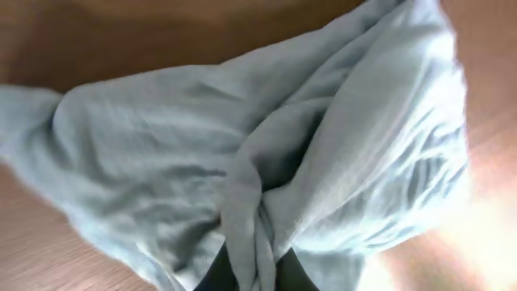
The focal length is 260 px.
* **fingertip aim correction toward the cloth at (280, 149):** right 0.011 m, up 0.012 m
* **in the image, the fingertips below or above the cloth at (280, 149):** below
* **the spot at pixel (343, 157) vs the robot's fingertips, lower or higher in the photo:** higher
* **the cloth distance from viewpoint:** 0.133 m
